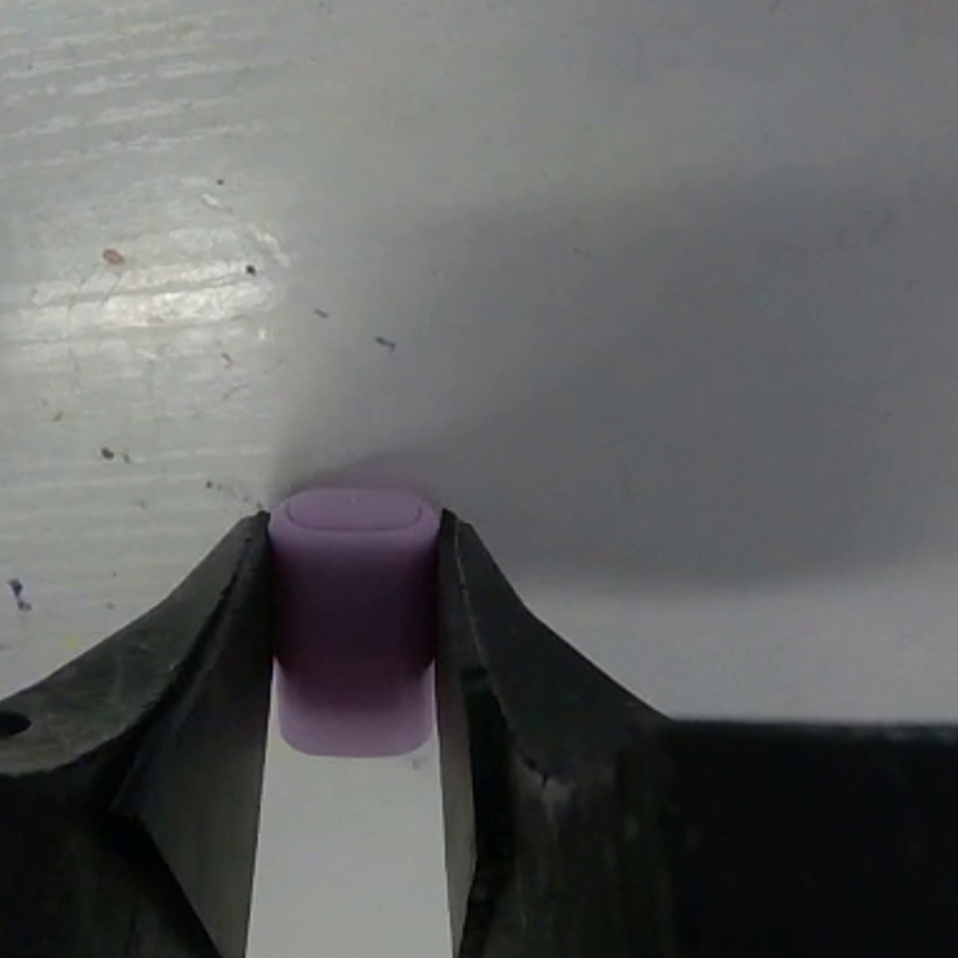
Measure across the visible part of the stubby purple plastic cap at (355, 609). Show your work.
Real span ≈ 3.9 cm
Endpoints: (355, 491), (355, 754)
Span in the image = 754 - 491 = 263 px
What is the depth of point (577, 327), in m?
0.140
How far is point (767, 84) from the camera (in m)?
0.124
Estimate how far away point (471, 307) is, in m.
0.139
